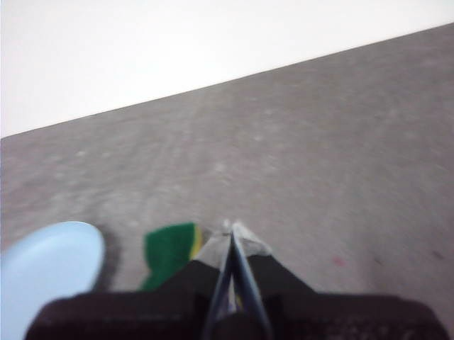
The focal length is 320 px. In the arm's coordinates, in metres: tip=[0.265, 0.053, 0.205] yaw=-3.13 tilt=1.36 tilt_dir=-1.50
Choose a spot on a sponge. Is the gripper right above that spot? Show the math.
Sponge: at (169, 253)
Spot straight below the gripper: below the picture
Offset right in the picture ≈ -0.115 m
Offset up in the picture ≈ 0.148 m
Picture right, in the arm's axes = (cos(yaw), sin(yaw)) = (cos(-3.13), sin(-3.13)) = (-1.000, -0.012)
Picture up, in the arm's axes = (-sin(yaw), cos(yaw)) = (0.012, -1.000)
Move = offset right × picture right + offset up × picture up = -0.115 × (-1.000, -0.012) + 0.148 × (0.012, -1.000) = (0.117, -0.147) m
Goal = tip + move = (0.265, 0.053) + (0.117, -0.147) = (0.382, -0.094) m
Length of the move = √(0.117² + (-0.147)²) = 0.188 m
Lined up (within 0.02 m)? 0.188 ≥ 0.02, so no
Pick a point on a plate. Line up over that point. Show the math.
Plate: at (48, 263)
Spot straight below the gripper: below the picture
Offset right in the picture ≈ -0.319 m
Offset up in the picture ≈ 0.204 m
Picture right, in the arm's axes = (cos(yaw), sin(yaw)) = (cos(-3.13), sin(-3.13)) = (-1.000, -0.012)
Picture up, in the arm's axes = (-sin(yaw), cos(yaw)) = (0.012, -1.000)
Move = offset right × picture right + offset up × picture up = -0.319 × (-1.000, -0.012) + 0.204 × (0.012, -1.000) = (0.321, -0.200) m
Goal = tip + move = (0.265, 0.053) + (0.321, -0.200) = (0.586, -0.147) m
Length of the move = √(0.321² + (-0.200)²) = 0.378 m
Lined up before moving (within 0.02 m)? 0.378 ≥ 0.02, so no
